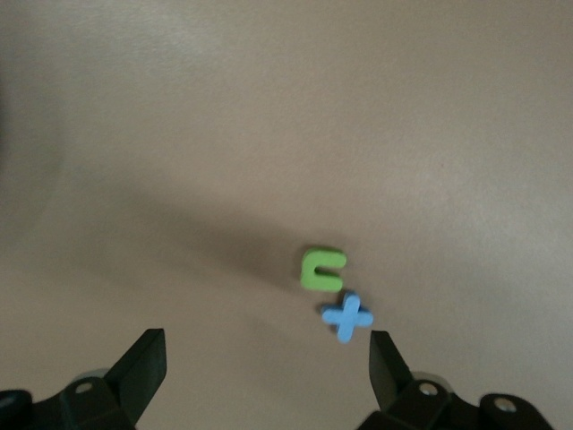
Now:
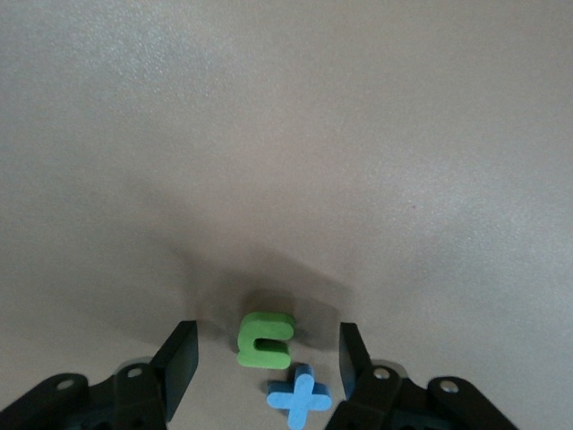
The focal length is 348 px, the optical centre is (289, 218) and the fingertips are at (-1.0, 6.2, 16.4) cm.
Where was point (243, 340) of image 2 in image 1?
[306, 268]
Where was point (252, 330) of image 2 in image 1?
[313, 259]
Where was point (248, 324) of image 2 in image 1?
[310, 255]
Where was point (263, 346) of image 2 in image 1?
[321, 272]
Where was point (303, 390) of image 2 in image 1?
[350, 309]
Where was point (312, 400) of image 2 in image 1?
[357, 317]
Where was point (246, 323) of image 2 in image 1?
[309, 254]
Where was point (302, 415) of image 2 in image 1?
[349, 329]
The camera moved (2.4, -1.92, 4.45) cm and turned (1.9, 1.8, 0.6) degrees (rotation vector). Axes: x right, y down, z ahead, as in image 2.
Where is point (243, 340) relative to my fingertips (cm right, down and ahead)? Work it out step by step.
Match in image 1: (306, 268)
Lens distortion: small
With the camera's turn undone = (306, 268) rotated by (-1.9, -1.8, -0.6) degrees = (296, 280)
Shift in y = 280 - 340 = -60 px
Pixels from centre = 280 - 218 = 62 px
Depth = (focal length * move down - pixels from centre * move ahead) / shift = (348 * (-1.92) - 62 * 4.45) / (-60) = (-668.16 - 275.9) / (-60) = -944.06 / (-60) = 15.7 cm
Right of the camera = (x - centre x) * depth / focal length = (243 - 289) * 15.7 / 348 = -2.1 cm
Down from the camera = (y - centre y) * depth / focal length = (340 - 218) * 15.7 / 348 = 5.5 cm
From the fingertips = (right, down, depth) - fingertips = (-2.1, 5.5, 15.7) - (-1.0, 6.2, 16.4) = (-1.1, -0.7, -0.7) cm
Between the fingers? yes
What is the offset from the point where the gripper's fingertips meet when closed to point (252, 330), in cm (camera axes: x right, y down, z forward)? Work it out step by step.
Match in image 1: (313, 259)
Lens distortion: small
With the camera's turn undone = (313, 259) rotated by (-1.9, -1.8, -0.6) degrees = (303, 270)
Shift in y = 270 - 330 = -60 px
Pixels from centre = 270 - 218 = 52 px
Depth = (focal length * move down - pixels from centre * move ahead) / shift = (348 * (-1.92) - 52 * 4.45) / (-60) = (-668.16 - 231.4) / (-60) = -899.56 / (-60) = 15.0 cm
Right of the camera = (x - centre x) * depth / focal length = (252 - 289) * 15.0 / 348 = -1.6 cm
Down from the camera = (y - centre y) * depth / focal length = (330 - 218) * 15.0 / 348 = 4.8 cm
From the fingertips = (right, down, depth) - fingertips = (-1.6, 4.8, 15.0) - (-1.0, 6.2, 16.4) = (-0.6, -1.4, -1.4) cm
Between the fingers? maybe
